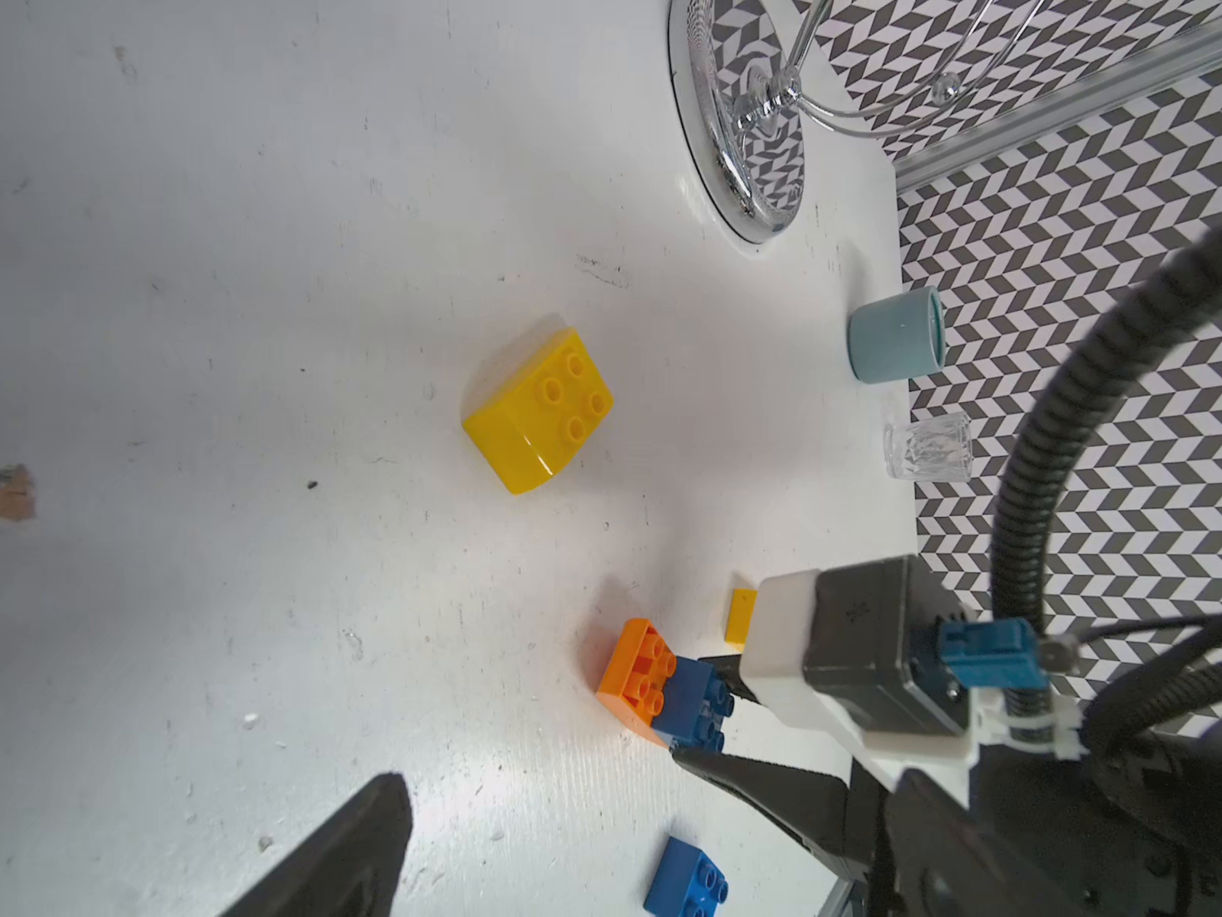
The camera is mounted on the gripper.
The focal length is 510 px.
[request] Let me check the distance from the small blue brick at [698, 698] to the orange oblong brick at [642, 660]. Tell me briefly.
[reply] Close to 0.028 metres.
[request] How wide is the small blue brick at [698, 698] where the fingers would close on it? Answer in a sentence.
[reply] My estimate is 0.030 metres.
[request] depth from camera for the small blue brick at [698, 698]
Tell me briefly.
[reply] About 0.221 metres from the camera.
